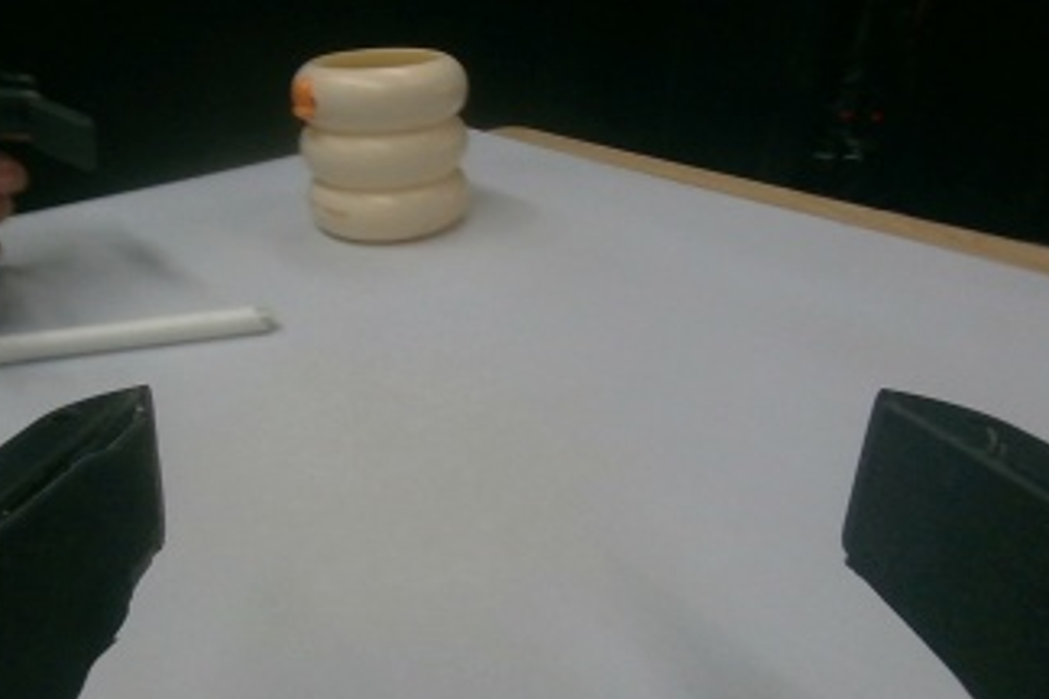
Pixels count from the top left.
the cup real width - 0.10m
the cup distance from viewpoint - 0.38m
